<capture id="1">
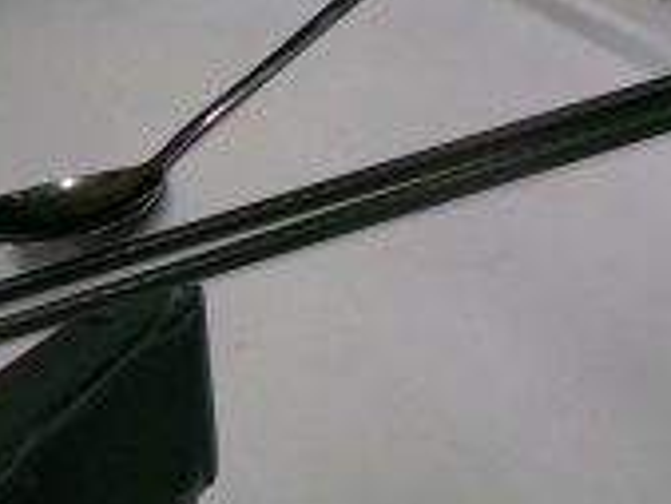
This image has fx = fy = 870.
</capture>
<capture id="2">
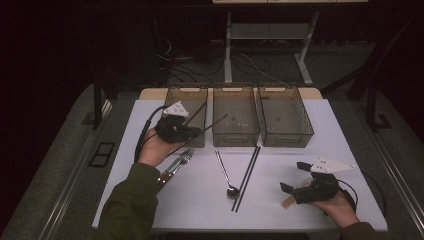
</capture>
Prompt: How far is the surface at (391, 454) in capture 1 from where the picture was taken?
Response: 6.5 inches.

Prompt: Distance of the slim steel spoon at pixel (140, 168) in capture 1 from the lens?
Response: 9.3 inches.

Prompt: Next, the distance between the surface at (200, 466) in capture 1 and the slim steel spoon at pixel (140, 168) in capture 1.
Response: 6.1 inches.

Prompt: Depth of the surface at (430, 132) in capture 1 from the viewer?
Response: 8.9 inches.

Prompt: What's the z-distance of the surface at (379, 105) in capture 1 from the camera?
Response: 9.4 inches.

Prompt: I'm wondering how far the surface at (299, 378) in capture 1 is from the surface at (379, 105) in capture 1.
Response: 3.5 inches.

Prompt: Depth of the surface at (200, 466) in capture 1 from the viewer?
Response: 3.6 inches.

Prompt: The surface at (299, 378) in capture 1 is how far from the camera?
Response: 7.2 inches.

